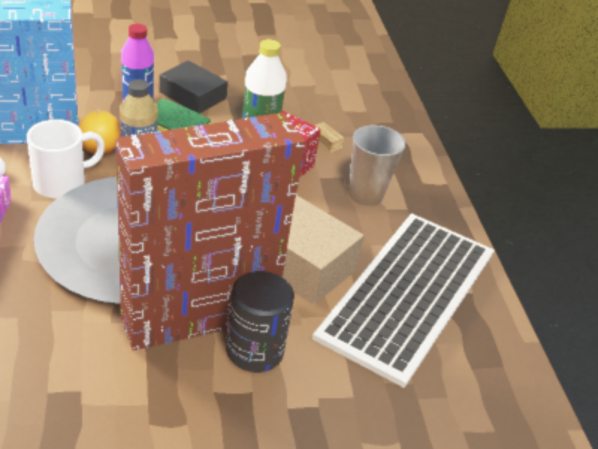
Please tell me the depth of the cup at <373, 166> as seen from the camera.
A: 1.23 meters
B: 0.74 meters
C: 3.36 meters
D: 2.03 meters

A

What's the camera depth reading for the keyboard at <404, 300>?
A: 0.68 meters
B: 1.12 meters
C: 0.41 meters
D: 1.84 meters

B

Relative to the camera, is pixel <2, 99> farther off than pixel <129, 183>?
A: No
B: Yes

B

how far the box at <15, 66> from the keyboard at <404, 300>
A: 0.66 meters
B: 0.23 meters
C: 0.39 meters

A

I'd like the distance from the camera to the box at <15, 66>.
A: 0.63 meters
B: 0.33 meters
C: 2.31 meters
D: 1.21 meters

D

